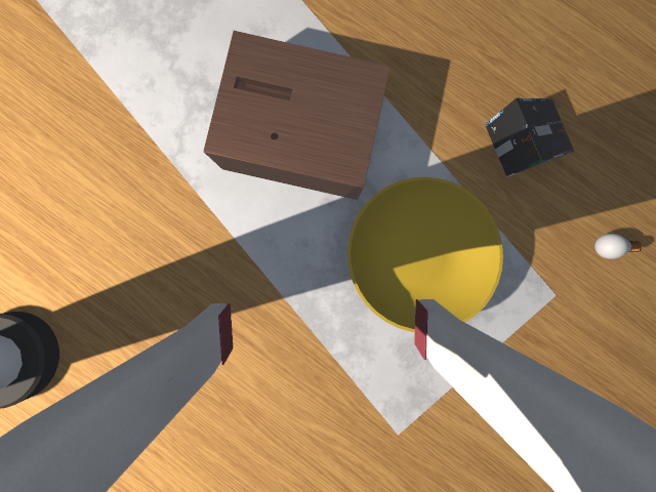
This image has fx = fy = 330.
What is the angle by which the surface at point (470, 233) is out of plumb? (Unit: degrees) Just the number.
47
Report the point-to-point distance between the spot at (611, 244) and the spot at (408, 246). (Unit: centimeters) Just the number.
19.8
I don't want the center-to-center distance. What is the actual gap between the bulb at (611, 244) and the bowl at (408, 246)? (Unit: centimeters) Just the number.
11.4
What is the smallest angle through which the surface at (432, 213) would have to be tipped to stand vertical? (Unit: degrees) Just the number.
59
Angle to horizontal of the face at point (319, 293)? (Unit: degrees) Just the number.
0
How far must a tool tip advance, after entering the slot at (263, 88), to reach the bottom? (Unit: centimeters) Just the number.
0.8
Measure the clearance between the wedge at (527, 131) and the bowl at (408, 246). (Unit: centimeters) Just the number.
5.6
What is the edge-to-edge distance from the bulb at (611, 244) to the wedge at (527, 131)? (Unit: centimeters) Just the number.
9.2
